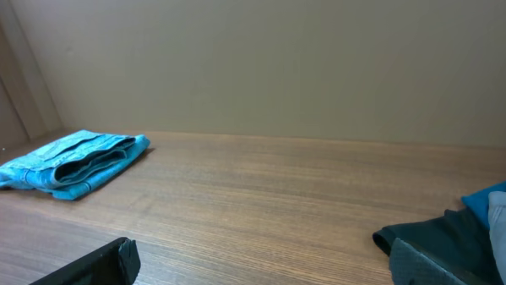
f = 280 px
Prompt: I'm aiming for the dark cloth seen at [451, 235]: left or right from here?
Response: That's right.

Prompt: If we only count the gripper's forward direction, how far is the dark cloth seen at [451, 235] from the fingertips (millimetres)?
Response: I'd say 184 mm.

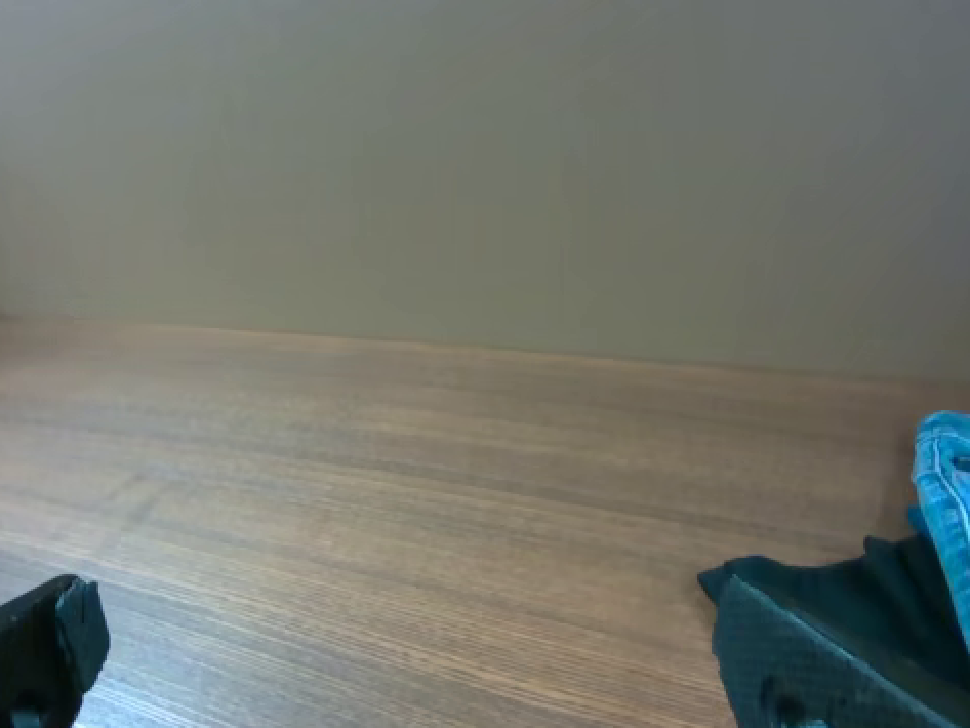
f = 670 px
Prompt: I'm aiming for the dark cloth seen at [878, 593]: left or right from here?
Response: That's right.

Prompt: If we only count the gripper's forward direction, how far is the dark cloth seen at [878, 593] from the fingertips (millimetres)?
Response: I'd say 179 mm.

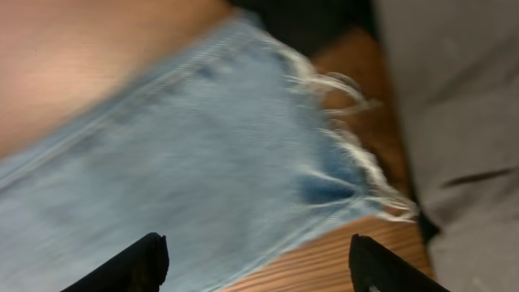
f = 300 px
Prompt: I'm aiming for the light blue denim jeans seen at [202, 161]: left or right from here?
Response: That's left.

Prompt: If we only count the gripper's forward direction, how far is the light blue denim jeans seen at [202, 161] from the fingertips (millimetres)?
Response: I'd say 78 mm.

